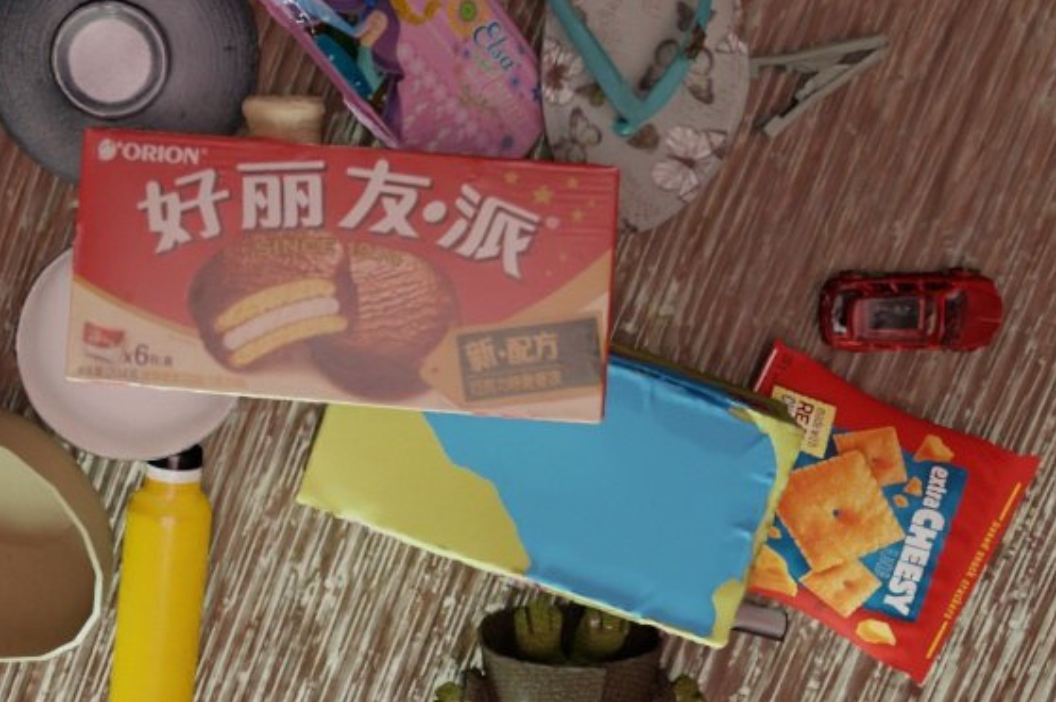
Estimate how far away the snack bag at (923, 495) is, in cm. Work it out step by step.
Edges: (754, 376), (1015, 511)
Physical size ≈ 15.0 cm
Size in pixels = √((1015 − 754)² + (511 − 376)²) = 294 px
Focal length ≈ 1730 px
Distance = focal length × physical size ÷ size in pixels = 1730 × 15.0 ÷ 294 = 88.3 cm
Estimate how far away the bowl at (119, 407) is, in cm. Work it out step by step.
Edges: (30, 288), (202, 441)
Physical size ≈ 11.3 cm
Size in pixels = √((202 − 30)² + (441 − 288)²) = 230 px
Distance = focal length × physical size ÷ size in pixels = 1730 × 11.3 ÷ 230 = 85.0 cm
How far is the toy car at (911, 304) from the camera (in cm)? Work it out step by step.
Edges: (817, 308), (1004, 308)
Physical size ≈ 9.4 cm
Size in pixels = 1004 − 817 = 187 px
Distance = focal length × physical size ÷ size in pixels = 1730 × 9.4 ÷ 187 = 87.0 cm
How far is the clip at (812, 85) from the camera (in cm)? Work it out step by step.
Edges: (753, 66), (889, 40)
Physical size ≈ 6.8 cm
Size in pixels = √((889 − 753)² + (66 − 40)²) = 138 px
Distance = focal length × physical size ÷ size in pixels = 1730 × 6.8 ÷ 138 = 85.2 cm
